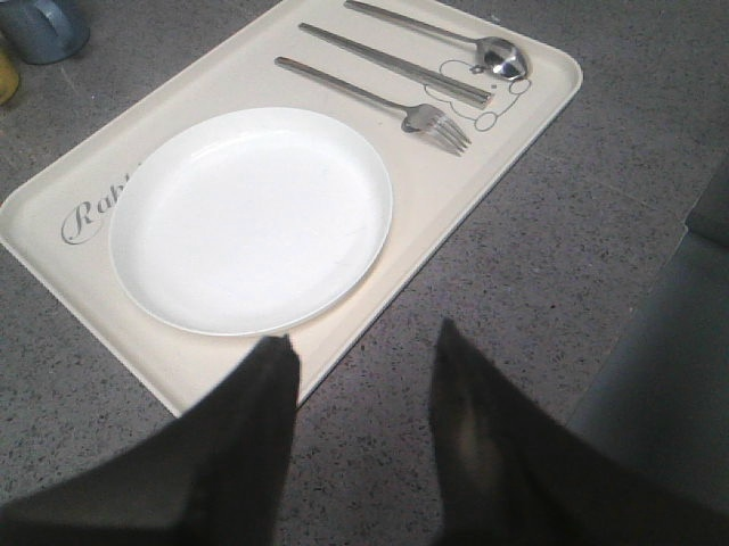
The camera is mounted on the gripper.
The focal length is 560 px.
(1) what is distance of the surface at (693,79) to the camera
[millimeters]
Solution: Looks like 427 mm.
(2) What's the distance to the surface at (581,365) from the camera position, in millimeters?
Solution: The camera is 311 mm from the surface at (581,365).
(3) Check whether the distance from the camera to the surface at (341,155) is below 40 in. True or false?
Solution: True
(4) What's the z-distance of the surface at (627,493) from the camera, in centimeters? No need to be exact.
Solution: I'd say 7 cm.
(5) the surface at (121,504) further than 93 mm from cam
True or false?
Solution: False
